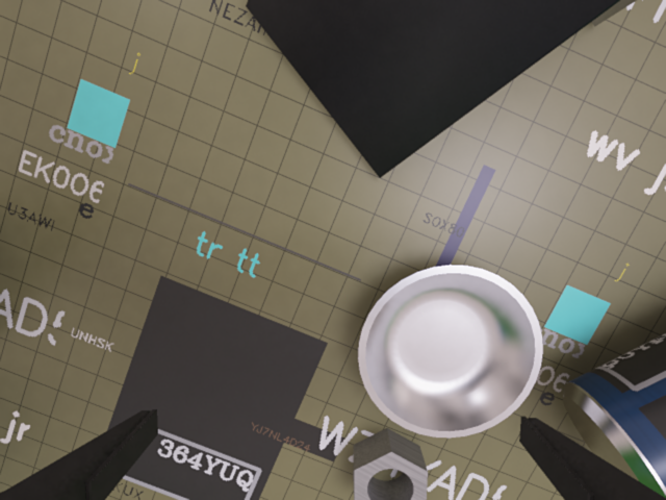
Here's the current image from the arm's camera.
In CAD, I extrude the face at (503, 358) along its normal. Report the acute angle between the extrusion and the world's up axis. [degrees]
42°
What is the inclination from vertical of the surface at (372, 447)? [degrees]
0°
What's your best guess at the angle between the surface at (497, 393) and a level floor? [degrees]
52°
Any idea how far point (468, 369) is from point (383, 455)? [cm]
5 cm
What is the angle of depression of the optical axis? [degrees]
80°
